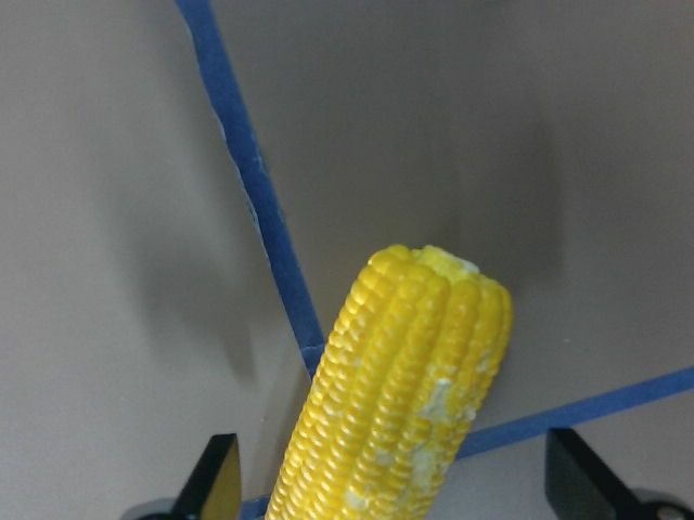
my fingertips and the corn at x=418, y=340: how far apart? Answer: 0.043 m
